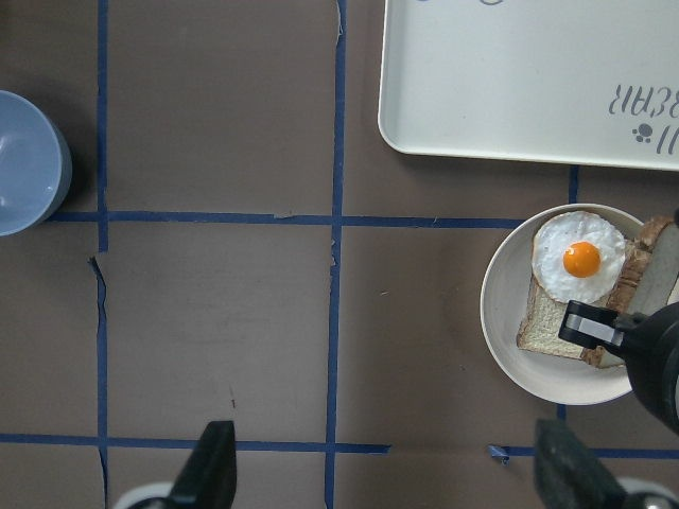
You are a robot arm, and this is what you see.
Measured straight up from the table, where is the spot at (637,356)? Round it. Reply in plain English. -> It's 9 inches up.
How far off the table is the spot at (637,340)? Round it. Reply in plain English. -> Its height is 9 inches.
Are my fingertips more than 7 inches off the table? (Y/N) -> Y
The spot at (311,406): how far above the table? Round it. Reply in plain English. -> Its height is 0 inches.
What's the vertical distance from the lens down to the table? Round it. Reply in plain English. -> The camera is at 20 inches.
